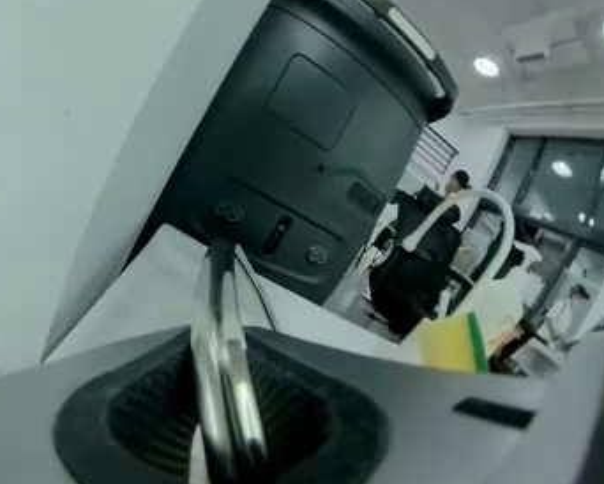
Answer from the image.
Pixel <412, 99> appears at a camera distance of fifty-four centimetres.
Seen from the camera, pixel <253, 166> lies at a depth of forty-five centimetres.
Pixel <87, 45> sits ten centimetres from the camera.
Between pixel <4, 198> and pixel <165, 202>, the greater distance from the camera belongs to pixel <165, 202>.
Along the camera's viewing axis, pixel <308, 108> is forty-four centimetres out.
As far as I can tell, pixel <348, 200> is fifty-six centimetres from the camera.
A straight line from pixel <165, 202> to pixel <87, 45> would be thirty-four centimetres long.
